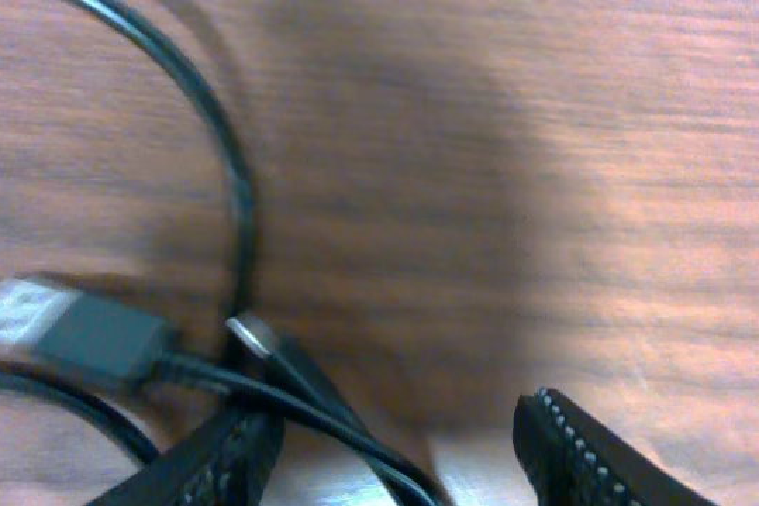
To reach the USB plug at (103, 340), the hand has to go left.
